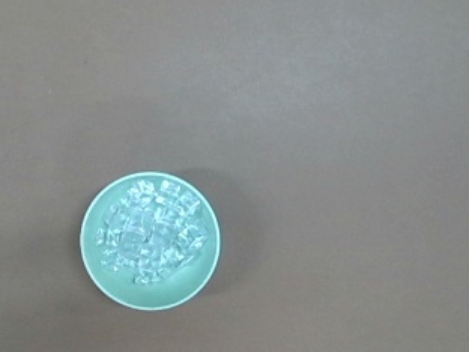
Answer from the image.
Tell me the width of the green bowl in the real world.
13.6 centimetres.
